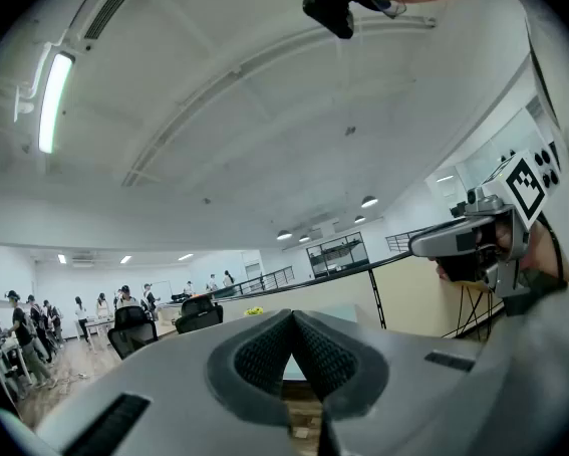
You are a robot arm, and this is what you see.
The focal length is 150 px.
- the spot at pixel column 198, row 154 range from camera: 250 cm
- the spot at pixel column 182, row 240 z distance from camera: 312 cm
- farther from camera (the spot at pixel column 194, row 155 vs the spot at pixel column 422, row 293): the spot at pixel column 194, row 155
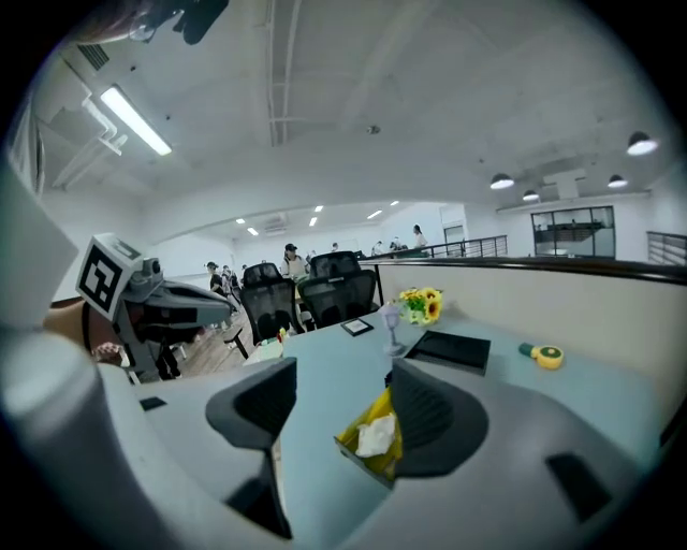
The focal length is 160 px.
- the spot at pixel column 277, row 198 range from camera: 251 cm
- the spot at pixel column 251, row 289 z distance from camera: 131 cm
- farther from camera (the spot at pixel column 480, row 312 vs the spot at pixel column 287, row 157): the spot at pixel column 287, row 157
